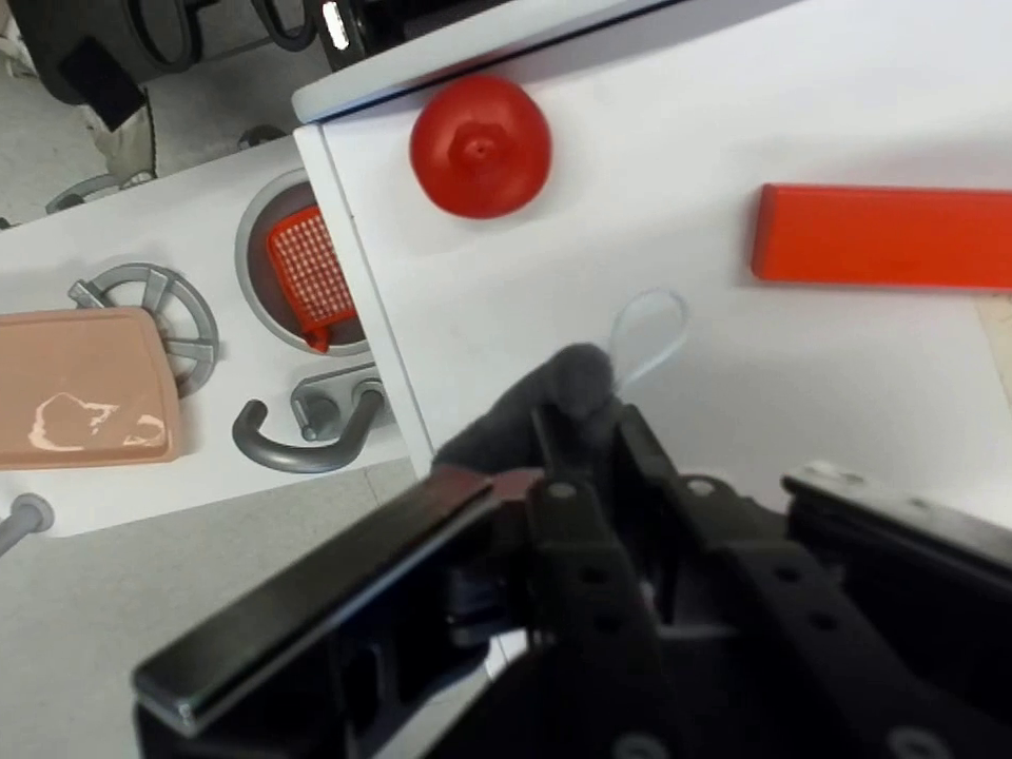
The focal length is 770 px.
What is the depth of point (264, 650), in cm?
9.0
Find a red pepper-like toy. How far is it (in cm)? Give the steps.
Location: (480, 149)
Endpoints: (449, 86), (512, 212)
Span in the image = √((512 - 449)² + (212 - 86)²) = 141 px
Physical span ≈ 3.8 cm
Depth = focal length × physical span / span in the image = 770 × 3.8 / 141 = 20.8 cm
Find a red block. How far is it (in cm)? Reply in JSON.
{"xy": [928, 237], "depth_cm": 23.0}
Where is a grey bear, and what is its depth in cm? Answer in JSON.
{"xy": [511, 427], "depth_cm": 16.8}
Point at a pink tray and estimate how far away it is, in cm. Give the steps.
Location: (53, 391)
Endpoints: (50, 311), (61, 468)
Span in the image = √((61 - 50)² + (468 - 311)²) = 157 px
Physical span ≈ 15.0 cm
Depth = focal length × physical span / span in the image = 770 × 15.0 / 157 = 73.6 cm
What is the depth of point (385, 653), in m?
0.103
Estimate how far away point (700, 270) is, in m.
0.256
